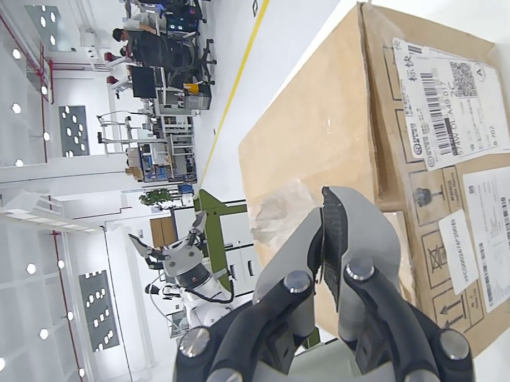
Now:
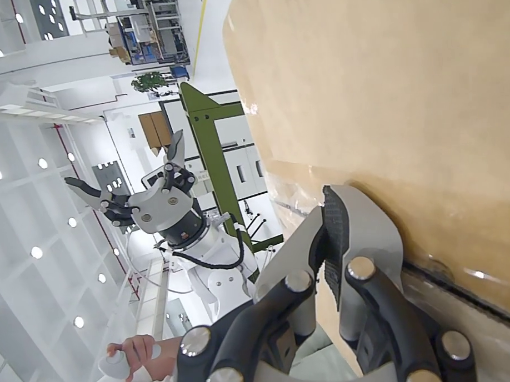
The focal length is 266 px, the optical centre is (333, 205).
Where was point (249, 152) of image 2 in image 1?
[243, 253]
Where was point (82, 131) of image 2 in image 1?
[79, 240]
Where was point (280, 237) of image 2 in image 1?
hidden
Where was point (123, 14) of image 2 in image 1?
[144, 142]
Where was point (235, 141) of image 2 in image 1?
[232, 243]
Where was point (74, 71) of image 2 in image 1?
[88, 185]
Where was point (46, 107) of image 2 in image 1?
[50, 215]
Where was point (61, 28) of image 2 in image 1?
[83, 148]
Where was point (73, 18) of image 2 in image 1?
[99, 141]
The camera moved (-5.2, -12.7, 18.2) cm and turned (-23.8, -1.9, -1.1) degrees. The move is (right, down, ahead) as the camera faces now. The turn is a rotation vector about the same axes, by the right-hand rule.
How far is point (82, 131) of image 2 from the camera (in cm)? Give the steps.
In image 1: (79, 240)
Lens distortion: too large to triangulate
Depth ≈ 530.1 cm
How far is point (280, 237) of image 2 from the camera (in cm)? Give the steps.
In image 1: hidden, so can't triangulate
Depth ≈ 128.0 cm
